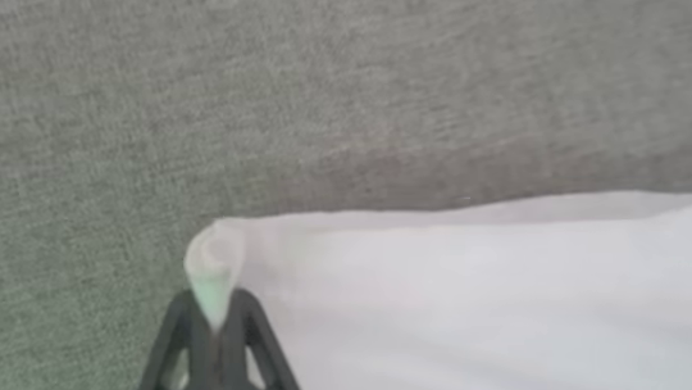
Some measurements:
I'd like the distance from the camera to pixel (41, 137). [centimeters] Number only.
12.7

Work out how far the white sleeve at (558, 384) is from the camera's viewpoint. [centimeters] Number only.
13.6

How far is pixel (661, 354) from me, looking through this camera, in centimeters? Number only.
14.5

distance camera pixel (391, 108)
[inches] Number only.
5.8

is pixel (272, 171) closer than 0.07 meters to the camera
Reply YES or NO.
NO.

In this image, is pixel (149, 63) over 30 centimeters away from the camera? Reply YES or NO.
NO.

